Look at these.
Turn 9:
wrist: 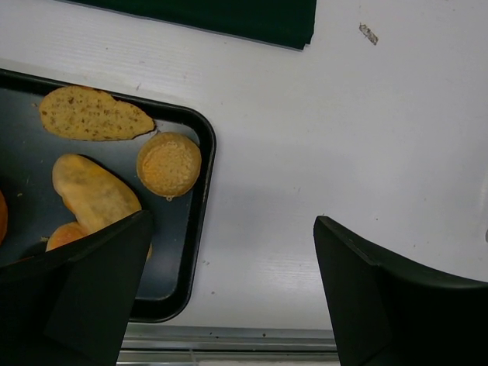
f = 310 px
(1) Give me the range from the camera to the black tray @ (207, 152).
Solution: approx. 13.0 inches
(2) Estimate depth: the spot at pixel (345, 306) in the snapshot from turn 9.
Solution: approx. 4.1 inches
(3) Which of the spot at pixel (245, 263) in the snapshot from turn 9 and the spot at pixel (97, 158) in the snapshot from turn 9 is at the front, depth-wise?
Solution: the spot at pixel (97, 158) in the snapshot from turn 9
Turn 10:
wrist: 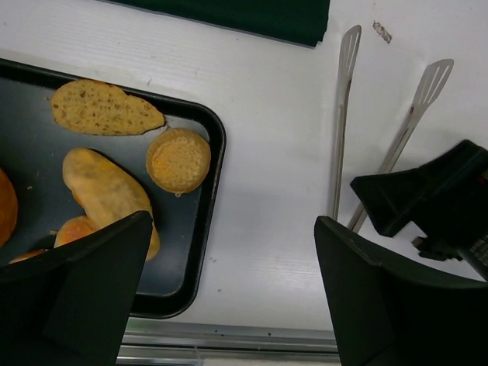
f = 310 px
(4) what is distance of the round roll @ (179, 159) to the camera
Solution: approx. 11.8 inches
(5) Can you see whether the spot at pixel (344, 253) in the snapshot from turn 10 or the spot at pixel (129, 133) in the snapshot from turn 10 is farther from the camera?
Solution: the spot at pixel (129, 133) in the snapshot from turn 10
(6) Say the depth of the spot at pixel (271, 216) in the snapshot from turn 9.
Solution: approx. 14.6 inches
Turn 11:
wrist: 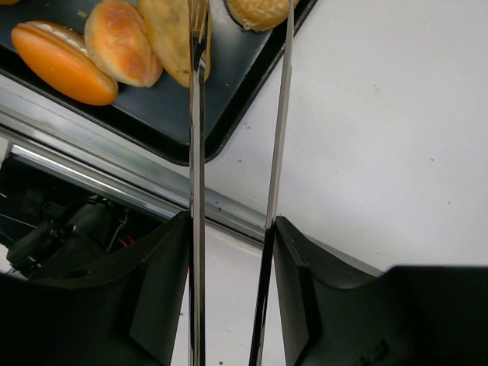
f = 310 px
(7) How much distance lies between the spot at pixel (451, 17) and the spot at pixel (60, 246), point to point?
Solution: approx. 15.9 inches
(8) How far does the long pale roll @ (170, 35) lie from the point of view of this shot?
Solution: approx. 8.9 inches
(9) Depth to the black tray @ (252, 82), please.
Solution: approx. 11.4 inches
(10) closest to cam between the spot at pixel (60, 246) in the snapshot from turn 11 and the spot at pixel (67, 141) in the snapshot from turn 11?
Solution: the spot at pixel (60, 246) in the snapshot from turn 11
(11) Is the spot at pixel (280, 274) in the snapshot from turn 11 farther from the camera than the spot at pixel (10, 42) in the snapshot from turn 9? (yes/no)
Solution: no
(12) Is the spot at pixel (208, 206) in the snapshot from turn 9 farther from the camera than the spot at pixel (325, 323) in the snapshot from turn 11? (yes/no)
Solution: yes
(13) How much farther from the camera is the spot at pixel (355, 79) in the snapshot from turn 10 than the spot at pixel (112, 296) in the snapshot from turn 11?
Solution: 11.8 inches
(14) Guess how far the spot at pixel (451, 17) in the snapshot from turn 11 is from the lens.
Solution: approx. 11.7 inches
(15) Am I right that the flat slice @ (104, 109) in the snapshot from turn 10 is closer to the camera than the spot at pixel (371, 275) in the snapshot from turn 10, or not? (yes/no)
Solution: no
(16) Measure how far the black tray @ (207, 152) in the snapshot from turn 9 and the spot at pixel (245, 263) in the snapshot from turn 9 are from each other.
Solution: approx. 5.7 inches
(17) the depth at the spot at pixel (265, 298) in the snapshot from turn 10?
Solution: approx. 15.0 inches
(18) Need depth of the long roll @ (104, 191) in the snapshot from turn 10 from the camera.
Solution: approx. 11.4 inches
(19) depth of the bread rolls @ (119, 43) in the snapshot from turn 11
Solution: approx. 8.8 inches
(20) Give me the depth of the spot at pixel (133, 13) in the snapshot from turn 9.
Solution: approx. 12.2 inches
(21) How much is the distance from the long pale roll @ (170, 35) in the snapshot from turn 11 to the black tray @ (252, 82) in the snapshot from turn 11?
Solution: approx. 3.6 inches
